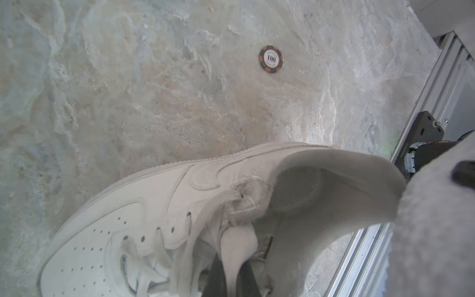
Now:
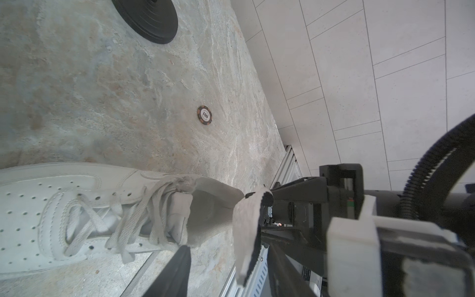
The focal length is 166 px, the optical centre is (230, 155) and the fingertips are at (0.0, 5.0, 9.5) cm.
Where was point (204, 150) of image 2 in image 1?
[280, 109]
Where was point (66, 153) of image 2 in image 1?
[147, 163]
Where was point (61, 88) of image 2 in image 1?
[123, 105]
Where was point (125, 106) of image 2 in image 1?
[178, 96]
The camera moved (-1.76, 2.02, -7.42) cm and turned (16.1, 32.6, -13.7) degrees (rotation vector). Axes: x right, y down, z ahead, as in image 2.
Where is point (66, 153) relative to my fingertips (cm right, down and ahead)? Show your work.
Match in image 1: (147, 163)
Lens distortion: small
Without the rotation = (147, 163) rotated by (-16.1, -32.6, 13.7) degrees = (-67, 183)
Parallax in x = -67 − 66 = -133 px
Pixels from centre = -67 − 230 = -297 px
Depth = (focal length × move right − pixels from centre × move ahead) / parallax = (166 × (-1.76) − (-297) × (-7.42)) / (-133) = (-292.16 − 2203.74) / (-133) = -2495.9 / (-133) = 18.8 cm
Right of the camera = (x − centre x) × depth / focal length = (66 − 230) × 18.8 / 166 = -18.6 cm
Down from the camera = (y − centre y) × depth / focal length = (153 − 155) × 18.8 / 166 = -0.2 cm
From the fingertips = (right, down, depth) − fingertips = (-18.6, -0.2, 18.8) − (0.0, 5.0, 9.5) = (-18.6, -5.2, 9.3) cm
If I closed now, would that point be between the fingertips? no
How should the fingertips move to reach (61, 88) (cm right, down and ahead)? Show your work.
Match in image 1: (123, 105)
Lens distortion: small
Without the rotation = (123, 105) rotated by (-16.1, -32.6, 13.7) degrees = (-65, 76)
Parallax in x = -65 − 61 = -126 px
Pixels from centre = -65 − 230 = -295 px
Depth = (focal length × move right − pixels from centre × move ahead) / parallax = (166 × (-1.76) − (-295) × (-7.42)) / (-126) = (-292.16 − 2188.9) / (-126) = -2481.06 / (-126) = 19.7 cm
Right of the camera ≈ -20.0 cm
Down from the camera ≈ -7.6 cm
From the fingertips = (right, down, depth) − fingertips = (-20.0, -7.6, 19.7) − (0.0, 5.0, 9.5) = (-20.0, -12.6, 10.2) cm
If I closed now, would that point be between the fingertips? no
